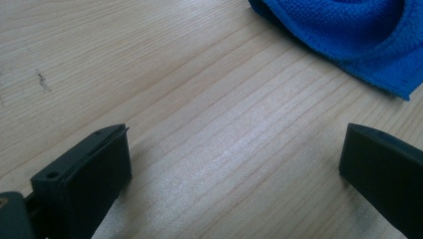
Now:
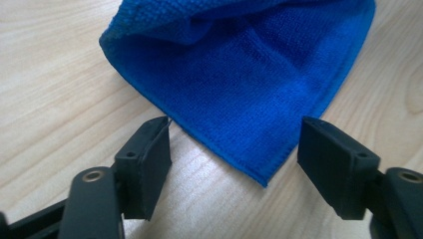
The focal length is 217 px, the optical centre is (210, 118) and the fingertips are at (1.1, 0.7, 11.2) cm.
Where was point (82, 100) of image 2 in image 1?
[222, 28]
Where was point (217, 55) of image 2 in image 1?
out of view
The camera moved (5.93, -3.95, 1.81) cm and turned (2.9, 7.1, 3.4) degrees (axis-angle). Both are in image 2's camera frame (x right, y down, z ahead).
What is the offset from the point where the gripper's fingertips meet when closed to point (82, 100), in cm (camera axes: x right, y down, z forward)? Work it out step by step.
Match in image 1: (222, 28)
Lens distortion: small
Corrected for the turn = (222, 28) rotated by (-2.9, -7.1, -3.4) degrees = (190, 41)
Parallax in x = 190 − 82 = 108 px
Pixels from centre = 190 − 210 = -20 px
Depth = (focal length × move right − pixels from centre × move ahead) ÷ parallax = (217 × 5.93 − (-20) × 1.81) ÷ 108 = (1286.81 − (-36.2)) ÷ 108 = 1323.01 ÷ 108 = 12.3 cm
Right of the camera ≈ -7.4 cm
Down from the camera ≈ -1.1 cm
Offset = (right, down, depth) − fingertips = (-7.4, -1.1, 12.3) − (1.1, 0.7, 11.2) = (-8.5, -1.8, 1.1) cm
Between the fingers? no
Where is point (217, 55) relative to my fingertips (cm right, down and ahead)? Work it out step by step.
Match in image 1: out of view, so can't triangulate
Depth ≈ 12.2 cm
Right of the camera = (x − centre x) × depth ÷ focal length = (217 − 210) × 12.2 ÷ 217 = 0.4 cm
Down from the camera = (y − centre y) × depth ÷ focal length = (55 − 118) × 12.2 ÷ 217 = -3.5 cm
Offset = (right, down, depth) − fingertips = (0.4, -3.5, 12.2) − (1.1, 0.7, 11.2) = (-0.7, -4.2, 1.0) cm
Between the fingers? no
